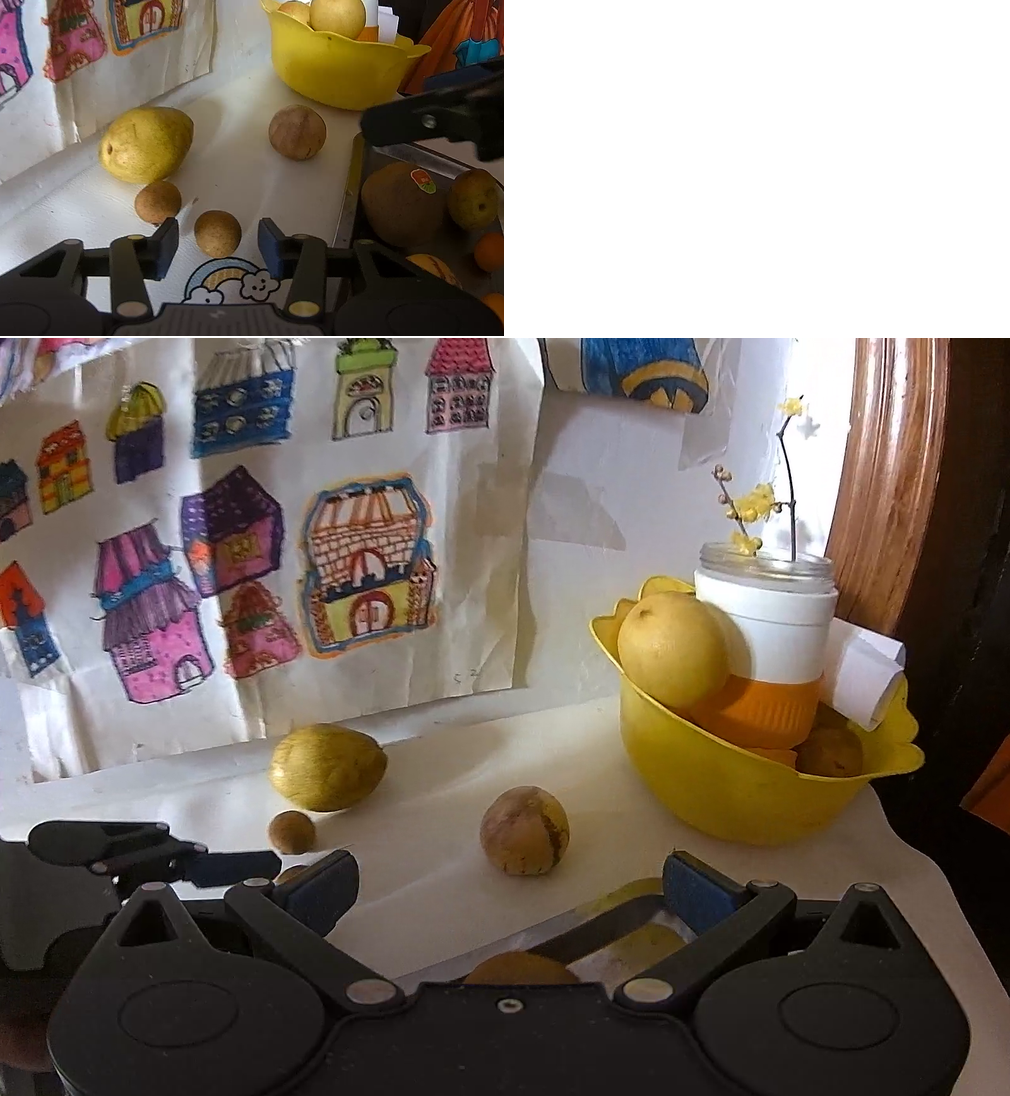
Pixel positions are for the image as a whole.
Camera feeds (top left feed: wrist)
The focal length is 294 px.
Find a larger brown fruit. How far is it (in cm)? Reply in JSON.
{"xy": [297, 132], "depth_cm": 22.9}
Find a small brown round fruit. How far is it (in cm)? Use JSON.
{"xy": [217, 233], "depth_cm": 15.7}
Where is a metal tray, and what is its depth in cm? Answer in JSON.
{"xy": [349, 207], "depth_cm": 18.6}
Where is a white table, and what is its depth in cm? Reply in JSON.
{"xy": [247, 164], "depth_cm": 23.6}
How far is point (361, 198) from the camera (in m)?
0.200
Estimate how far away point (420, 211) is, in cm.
15.0
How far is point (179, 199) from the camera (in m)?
0.183
